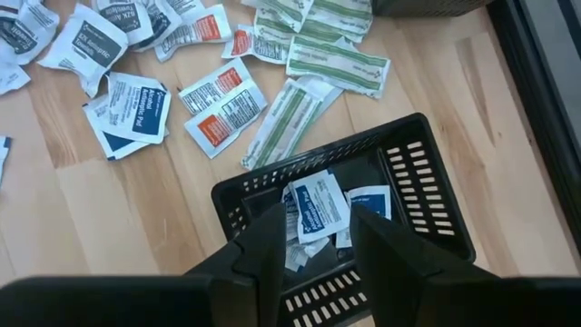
From the gripper camera's point of view, where exactly is the pale sachet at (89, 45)? Please answer with x, y, z in cm using the axes x right, y down, z forward.
=> (-15.2, -8.9, 21.8)
